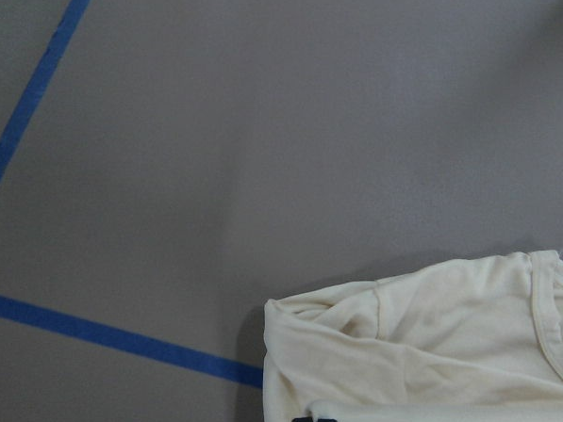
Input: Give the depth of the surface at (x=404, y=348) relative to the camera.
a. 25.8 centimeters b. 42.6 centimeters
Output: a
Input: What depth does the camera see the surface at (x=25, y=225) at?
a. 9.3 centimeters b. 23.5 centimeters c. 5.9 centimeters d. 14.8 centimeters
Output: b
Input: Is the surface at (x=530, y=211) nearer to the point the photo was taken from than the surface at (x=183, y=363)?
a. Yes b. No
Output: b
